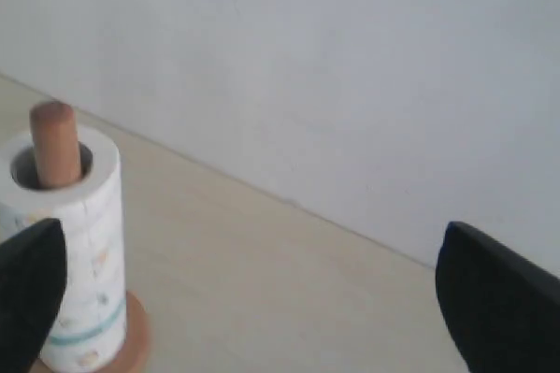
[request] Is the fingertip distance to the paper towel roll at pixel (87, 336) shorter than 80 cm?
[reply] Yes.
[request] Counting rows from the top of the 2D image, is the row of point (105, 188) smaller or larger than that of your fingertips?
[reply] Smaller.
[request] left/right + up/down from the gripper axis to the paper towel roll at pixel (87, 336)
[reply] Left 14.4 cm, then down 23.2 cm.
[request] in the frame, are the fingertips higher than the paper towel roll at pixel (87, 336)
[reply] Yes.
